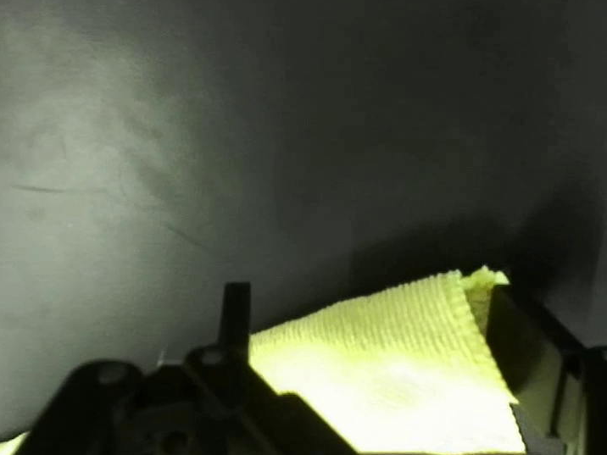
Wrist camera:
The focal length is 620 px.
### What's the as-the-crow-flies distance from the spot at (487, 182) to the spot at (504, 115) in centimeters? Format: JSON
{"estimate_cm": 1.8}

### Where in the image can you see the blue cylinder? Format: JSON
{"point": null}

### Can the camera see the cloth right now? Format: JSON
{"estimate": true}

